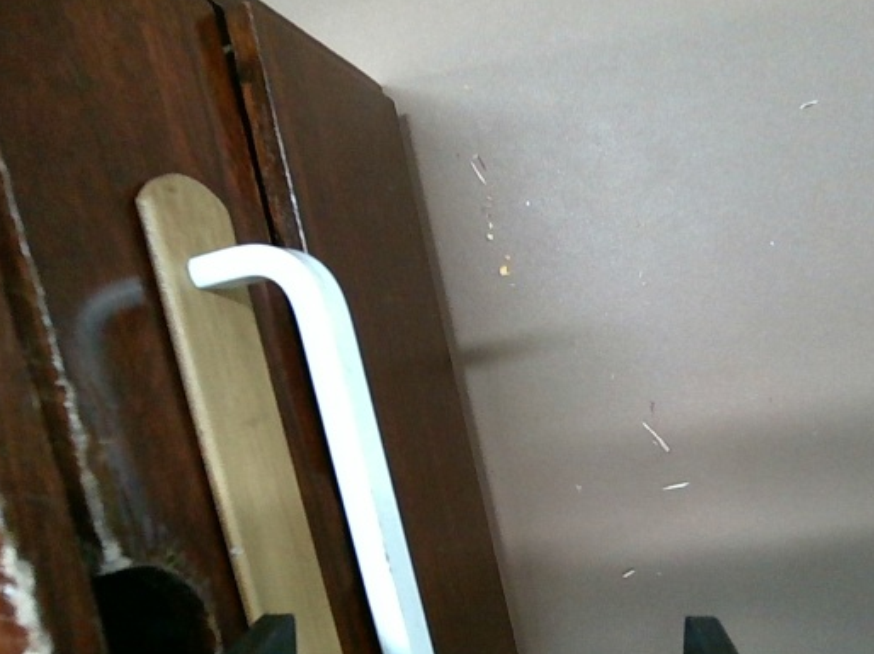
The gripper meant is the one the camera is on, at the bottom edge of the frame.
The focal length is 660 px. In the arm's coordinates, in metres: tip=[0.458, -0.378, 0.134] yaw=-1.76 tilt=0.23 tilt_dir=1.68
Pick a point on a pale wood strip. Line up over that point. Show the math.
Pale wood strip: at (238, 444)
Where the gripper would land: (579, 469)
Offset right in the image: about -0.057 m
Offset up in the image: about 0.049 m
Image right, in the arm's axes = (cos(yaw), sin(yaw)) = (cos(-1.76), sin(-1.76)) = (-0.188, -0.982)
Image up, in the arm's axes = (-sin(yaw), cos(yaw)) = (0.982, -0.188)
Move = offset right * image right + offset up * image up = -0.057 * (-0.188, -0.982) + 0.049 * (0.982, -0.188) = (0.059, 0.047) m
Target = tip + move = (0.458, -0.378) + (0.059, 0.047) = (0.517, -0.331) m
Length of the move = sqrt(0.059^2 + 0.047^2) = 0.075 m
Lined up to begin with (within 0.02 m)? 0.075 >= 0.02, so no
